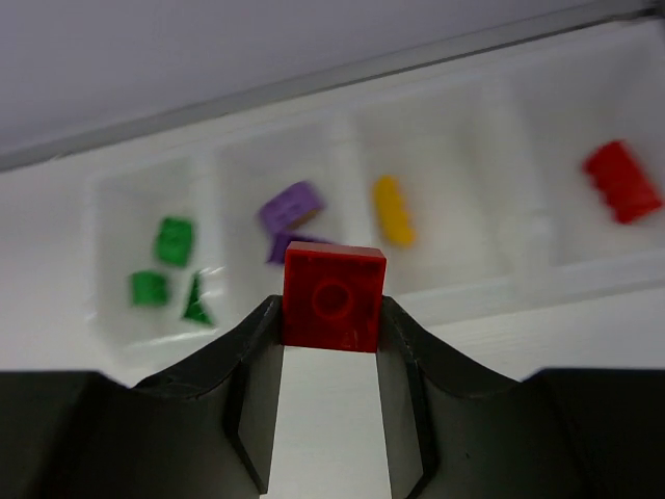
Need to know the nearer one: pixel (402, 105) or pixel (118, 125).
A. pixel (118, 125)
B. pixel (402, 105)
B. pixel (402, 105)

At what distance from the camera does pixel (310, 122) appear?
A. 332 mm
B. 161 mm
C. 231 mm
A. 332 mm

How far away does pixel (370, 410) sit from the point where this was shot?
A. 101 mm
B. 54 mm
C. 349 mm
D. 188 mm
C. 349 mm

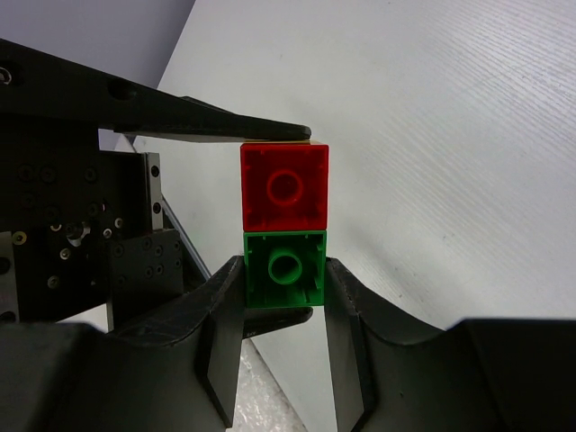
Need to know the nearer one: pixel (204, 87) or pixel (391, 227).
A. pixel (204, 87)
B. pixel (391, 227)
B. pixel (391, 227)

At what distance from the camera does pixel (431, 156) appear?
A. 172 mm
B. 314 mm
C. 1041 mm
D. 571 mm
B. 314 mm

How far away does pixel (545, 205) sit from the point where this was shot?
A. 907 mm
B. 1693 mm
C. 486 mm
D. 261 mm
D. 261 mm

